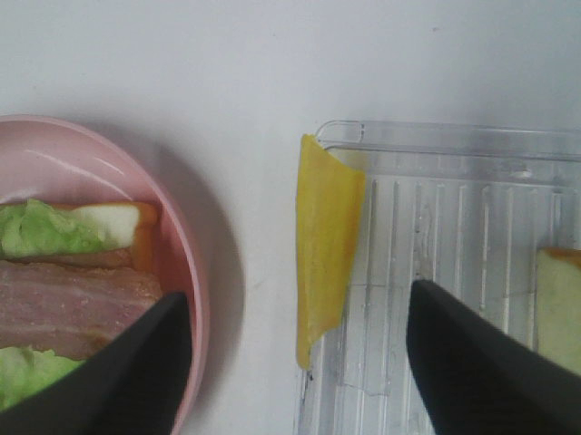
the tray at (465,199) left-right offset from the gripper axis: right by 9 cm
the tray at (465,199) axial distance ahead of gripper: 11 cm
